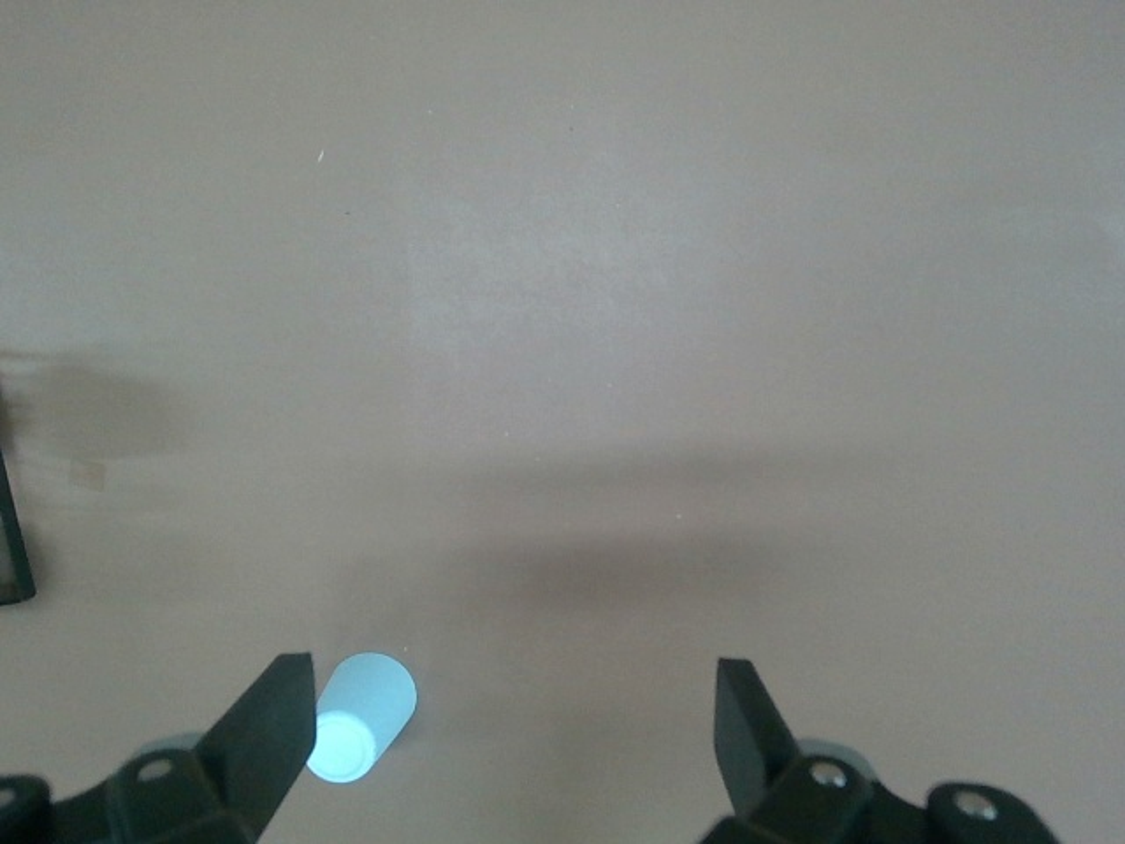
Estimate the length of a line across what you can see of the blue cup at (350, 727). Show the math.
Physical span: about 10.4 cm
Opposite edges: (317, 777), (395, 660)
Apparent span = sqrt((395 - 317)^2 + (777 - 660)^2) = 141 px
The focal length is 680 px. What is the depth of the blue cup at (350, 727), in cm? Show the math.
Distance from the camera = focal length * physical span / apparent span = 680 * 10.4 / 141 = 50.2 cm
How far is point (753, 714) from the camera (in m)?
0.122
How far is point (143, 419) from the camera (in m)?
0.558
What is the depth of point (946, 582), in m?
0.555
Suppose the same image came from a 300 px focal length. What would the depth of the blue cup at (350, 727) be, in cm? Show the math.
Distance from the camera = focal length * physical span / apparent span = 300 * 10.4 / 141 = 22.1 cm
